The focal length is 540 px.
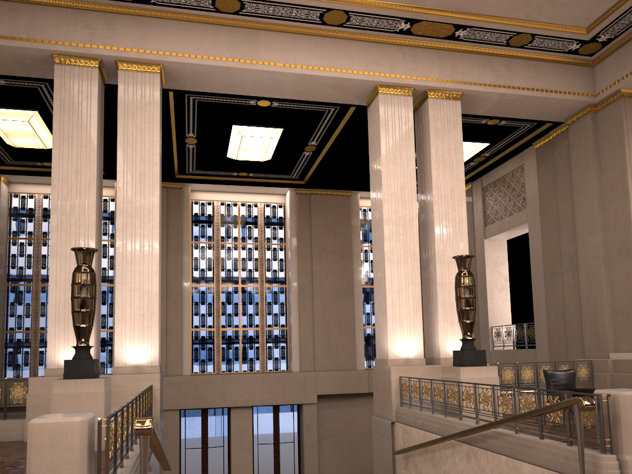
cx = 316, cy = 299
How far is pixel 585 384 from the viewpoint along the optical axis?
11.0 m

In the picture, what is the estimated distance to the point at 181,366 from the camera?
51.3 ft

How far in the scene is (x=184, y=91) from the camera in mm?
10565

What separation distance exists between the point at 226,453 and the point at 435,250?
9.12 m

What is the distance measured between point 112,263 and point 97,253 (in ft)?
23.6

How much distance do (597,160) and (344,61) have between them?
5750 millimetres

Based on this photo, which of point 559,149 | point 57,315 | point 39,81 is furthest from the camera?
point 559,149

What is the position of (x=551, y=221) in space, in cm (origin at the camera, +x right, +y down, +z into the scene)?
(564, -187, 1304)

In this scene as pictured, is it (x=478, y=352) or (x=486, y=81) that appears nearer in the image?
(x=478, y=352)

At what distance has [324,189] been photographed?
1704cm

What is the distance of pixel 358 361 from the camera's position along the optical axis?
16885mm

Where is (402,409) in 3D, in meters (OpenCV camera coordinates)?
(1.48, 1.89, 9.36)

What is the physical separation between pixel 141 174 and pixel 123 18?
2726 millimetres

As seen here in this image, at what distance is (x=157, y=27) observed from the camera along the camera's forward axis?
9473 millimetres

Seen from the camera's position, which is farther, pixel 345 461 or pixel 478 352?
pixel 345 461

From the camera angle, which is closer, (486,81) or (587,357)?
(486,81)

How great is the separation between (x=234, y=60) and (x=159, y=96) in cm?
149

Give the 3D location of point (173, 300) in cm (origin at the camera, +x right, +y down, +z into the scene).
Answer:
(-413, 2, 1578)

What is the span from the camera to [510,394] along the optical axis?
14.8 meters

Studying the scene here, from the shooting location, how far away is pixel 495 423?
601 cm

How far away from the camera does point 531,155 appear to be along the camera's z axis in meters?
13.8

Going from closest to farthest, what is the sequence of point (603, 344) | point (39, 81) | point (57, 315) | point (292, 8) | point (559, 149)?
point (57, 315) < point (292, 8) < point (39, 81) < point (603, 344) < point (559, 149)

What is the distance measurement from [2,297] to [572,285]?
14.8 m
